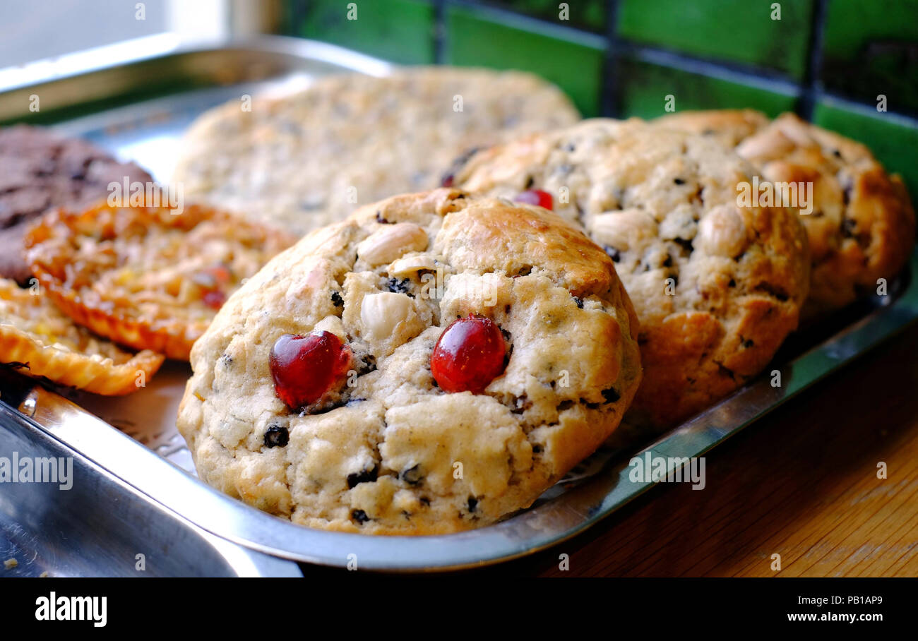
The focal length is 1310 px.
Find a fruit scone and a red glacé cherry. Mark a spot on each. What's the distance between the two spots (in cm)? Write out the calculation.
Fruit scone: pixel (412, 368), depth ≈ 32.0 cm
Red glacé cherry: pixel (308, 366), depth ≈ 31.8 cm
Difference in the image plane ≈ 2.5 cm
Depth difference = 32.0 − 31.8 = 0.2 cm
Straight-line distance = √(difference in the image plane² + depth difference²) = √(2.5² + 0.2²) = 2.5 cm
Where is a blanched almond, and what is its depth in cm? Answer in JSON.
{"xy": [623, 229], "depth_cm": 36.2}
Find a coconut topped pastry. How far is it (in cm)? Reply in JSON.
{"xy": [147, 268], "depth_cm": 41.3}
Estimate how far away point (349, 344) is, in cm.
32.6
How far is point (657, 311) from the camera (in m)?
0.352
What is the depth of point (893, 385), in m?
0.398
